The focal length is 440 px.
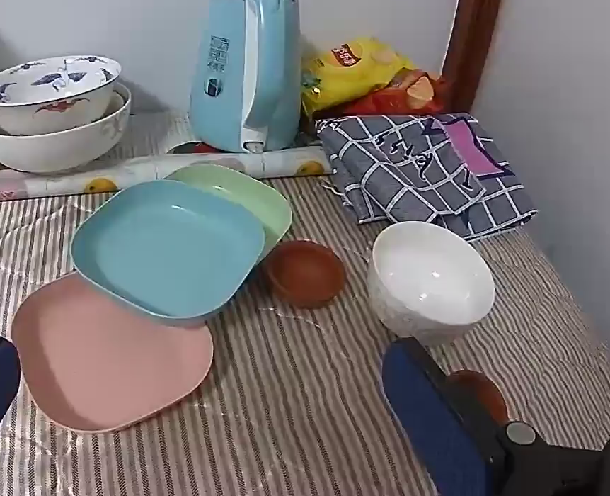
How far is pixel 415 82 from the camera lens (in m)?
0.58

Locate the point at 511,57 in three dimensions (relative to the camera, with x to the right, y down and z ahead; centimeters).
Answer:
(38.4, -31.7, 65.6)

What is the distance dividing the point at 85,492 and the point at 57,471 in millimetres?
25

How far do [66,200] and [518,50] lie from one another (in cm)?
73.7

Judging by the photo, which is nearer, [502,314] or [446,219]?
[502,314]

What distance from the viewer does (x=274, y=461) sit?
0.29 meters

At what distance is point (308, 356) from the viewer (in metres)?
0.36

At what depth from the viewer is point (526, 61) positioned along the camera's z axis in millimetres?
627

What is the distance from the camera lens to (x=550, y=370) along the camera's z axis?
39.8cm

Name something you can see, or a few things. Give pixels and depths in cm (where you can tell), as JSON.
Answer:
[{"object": "green plate", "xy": [245, 194]}, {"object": "blue plate", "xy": [167, 248], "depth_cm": 35.8}, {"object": "pink plate", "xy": [113, 361], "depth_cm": 30.7}]

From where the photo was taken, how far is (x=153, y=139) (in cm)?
54.1

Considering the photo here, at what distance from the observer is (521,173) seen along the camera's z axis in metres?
0.70

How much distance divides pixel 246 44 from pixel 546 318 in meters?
0.47

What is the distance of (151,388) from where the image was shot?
11.78 inches

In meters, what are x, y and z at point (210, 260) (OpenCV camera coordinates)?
(-0.078, 0.011, 0.353)

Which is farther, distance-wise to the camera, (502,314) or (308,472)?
(502,314)

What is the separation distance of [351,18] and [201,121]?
319 mm

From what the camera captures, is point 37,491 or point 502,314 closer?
point 37,491
